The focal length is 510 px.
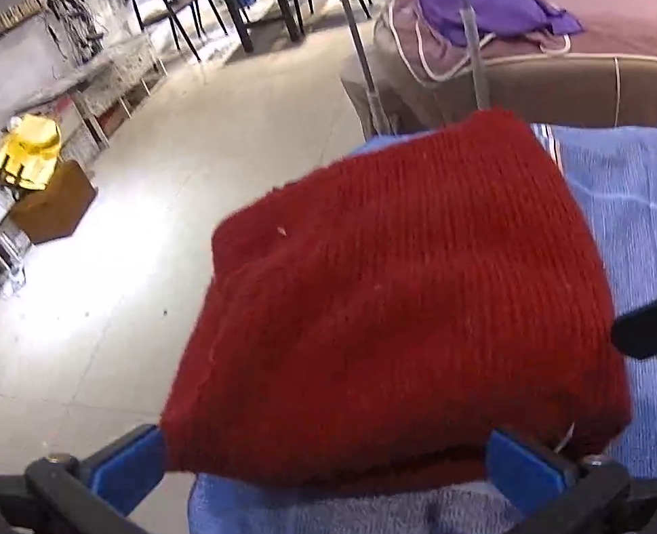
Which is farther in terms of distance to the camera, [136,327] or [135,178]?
[135,178]

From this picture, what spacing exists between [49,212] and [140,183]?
43.2 cm

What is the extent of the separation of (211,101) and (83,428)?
6.136 feet

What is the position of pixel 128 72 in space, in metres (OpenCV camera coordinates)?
(-1.183, -1.186, 2.676)

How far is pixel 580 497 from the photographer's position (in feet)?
0.245

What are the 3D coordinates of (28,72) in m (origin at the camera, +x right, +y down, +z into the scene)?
(-1.600, -1.085, 2.203)

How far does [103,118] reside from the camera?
2.516 m

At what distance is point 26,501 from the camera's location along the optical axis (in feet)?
0.244

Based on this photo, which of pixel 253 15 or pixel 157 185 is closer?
pixel 157 185

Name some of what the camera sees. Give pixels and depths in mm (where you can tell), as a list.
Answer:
- thin metal pole (467, 8)
- tiled floor (198, 143): 2216 mm
- folded red knit garment (388, 305)
- blue striped towel (625, 190)

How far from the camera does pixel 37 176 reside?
1913 millimetres

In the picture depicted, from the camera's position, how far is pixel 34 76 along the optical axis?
7.388ft

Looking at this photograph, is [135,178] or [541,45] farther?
[135,178]

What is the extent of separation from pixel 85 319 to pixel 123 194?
2.407ft

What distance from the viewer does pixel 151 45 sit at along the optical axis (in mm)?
2917

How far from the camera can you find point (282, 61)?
8.832ft

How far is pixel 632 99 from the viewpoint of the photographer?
0.693 m

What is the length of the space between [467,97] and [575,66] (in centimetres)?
19.7
